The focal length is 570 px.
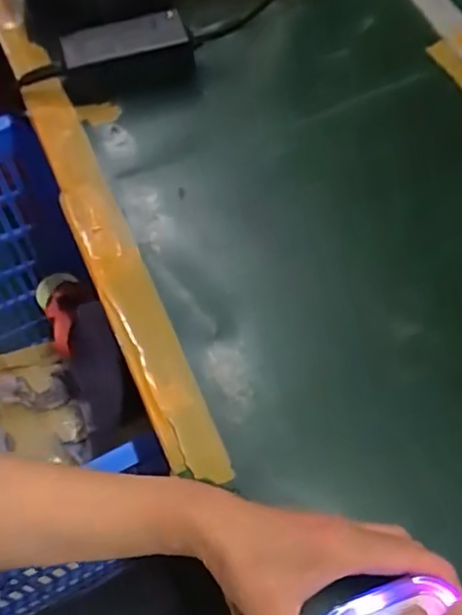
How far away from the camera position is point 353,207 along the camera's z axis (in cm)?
51.3

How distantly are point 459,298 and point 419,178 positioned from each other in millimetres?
119

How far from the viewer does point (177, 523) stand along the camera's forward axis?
1.043 feet

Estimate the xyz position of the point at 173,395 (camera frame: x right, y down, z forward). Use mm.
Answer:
(-42, 68, 426)

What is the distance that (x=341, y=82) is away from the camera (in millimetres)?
622

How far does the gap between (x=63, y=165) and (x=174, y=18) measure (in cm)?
17.6

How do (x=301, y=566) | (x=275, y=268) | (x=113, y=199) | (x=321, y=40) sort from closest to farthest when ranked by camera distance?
(x=301, y=566), (x=275, y=268), (x=113, y=199), (x=321, y=40)

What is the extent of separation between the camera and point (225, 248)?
1.629 ft

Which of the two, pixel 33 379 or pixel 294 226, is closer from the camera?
pixel 294 226

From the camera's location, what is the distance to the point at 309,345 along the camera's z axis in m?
0.450

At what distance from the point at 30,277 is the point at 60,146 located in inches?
15.34

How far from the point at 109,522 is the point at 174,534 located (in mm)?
42

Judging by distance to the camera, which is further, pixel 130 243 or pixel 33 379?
pixel 33 379

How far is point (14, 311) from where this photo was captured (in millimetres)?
970

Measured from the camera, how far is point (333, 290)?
0.472m

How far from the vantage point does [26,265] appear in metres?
0.915

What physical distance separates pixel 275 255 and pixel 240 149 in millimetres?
128

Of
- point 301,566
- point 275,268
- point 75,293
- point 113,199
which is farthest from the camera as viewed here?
point 75,293

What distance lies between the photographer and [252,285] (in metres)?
0.474

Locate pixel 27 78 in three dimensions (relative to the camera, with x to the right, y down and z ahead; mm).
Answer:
(-189, -203, 619)

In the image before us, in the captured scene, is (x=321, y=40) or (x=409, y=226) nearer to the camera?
(x=409, y=226)

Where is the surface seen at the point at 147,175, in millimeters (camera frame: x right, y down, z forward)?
(-71, -108, 553)

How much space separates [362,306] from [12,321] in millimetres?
690
